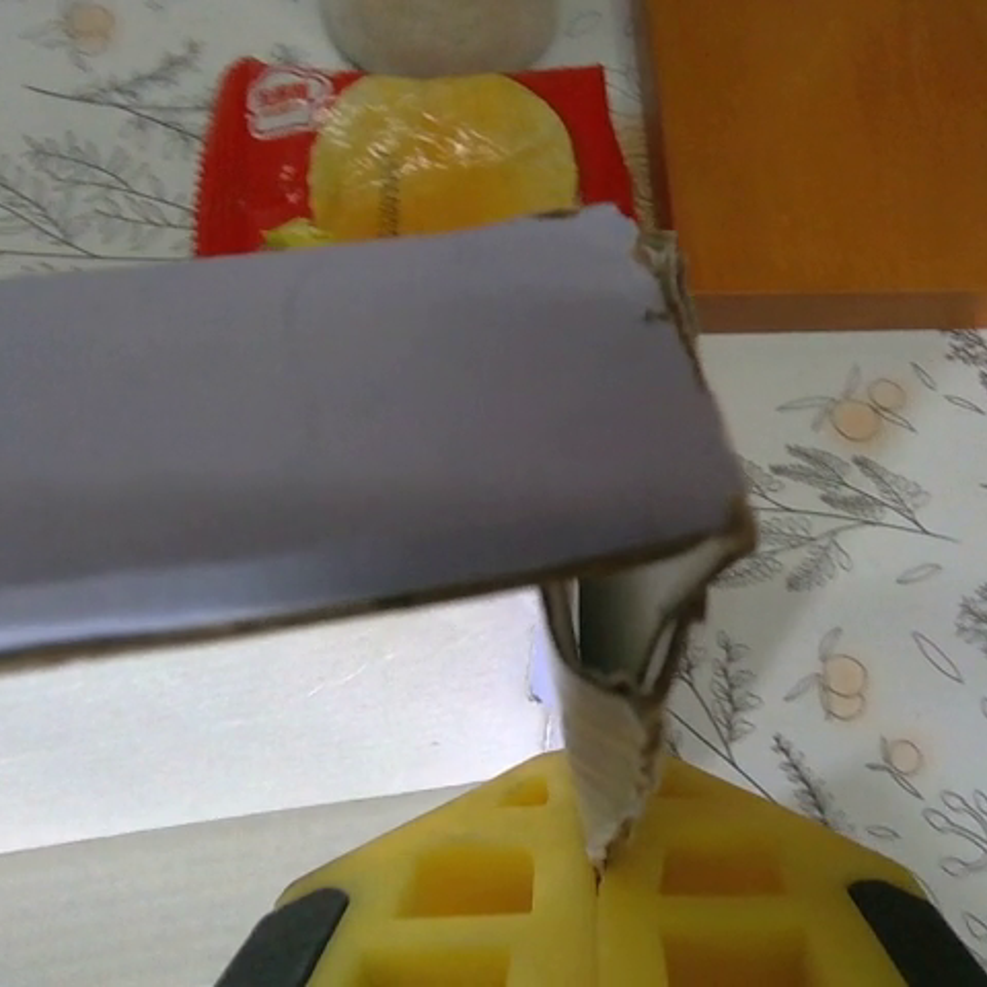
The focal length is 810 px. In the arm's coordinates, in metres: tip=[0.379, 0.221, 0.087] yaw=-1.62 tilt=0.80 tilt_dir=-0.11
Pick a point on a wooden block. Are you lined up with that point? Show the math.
Wooden block: at (874, 163)
Going straight down, the gripper lands at: (569, 797)
Error right in the picture ≈ 0.074 m
Error up in the picture ≈ 0.142 m
Picture right, in the arm's axes = (cos(yaw), sin(yaw)) = (cos(-1.62), sin(-1.62)) = (-0.049, -0.999)
Picture up, in the arm's axes = (-sin(yaw), cos(yaw)) = (0.999, -0.049)
Move = error right × picture right + error up × picture up = 0.074 × (-0.049, -0.999) + 0.142 × (0.999, -0.049) = (0.138, -0.081) m
Goal = tip + move = (0.379, 0.221) + (0.138, -0.081) = (0.517, 0.140) m
Distance to move = √(0.138² + (-0.081)²) = 0.160 m
Lined up (within 0.02 m)? 0.160 ≥ 0.02, so no
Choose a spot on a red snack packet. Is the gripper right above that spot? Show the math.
Red snack packet: at (288, 122)
Going straight down, the gripper lands at: (569, 797)
Error right in the picture ≈ -0.065 m
Error up in the picture ≈ 0.146 m
Picture right, in the arm's axes = (cos(yaw), sin(yaw)) = (cos(-1.62), sin(-1.62)) = (-0.049, -0.999)
Picture up, in the arm's axes = (-sin(yaw), cos(yaw)) = (0.999, -0.049)
Move = error right × picture right + error up × picture up = -0.065 × (-0.049, -0.999) + 0.146 × (0.999, -0.049) = (0.149, 0.058) m
Goal = tip + move = (0.379, 0.221) + (0.149, 0.058) = (0.528, 0.279) m
Distance to move = √(0.149² + 0.058²) = 0.160 m
Lined up (within 0.02 m)? 0.160 ≥ 0.02, so no
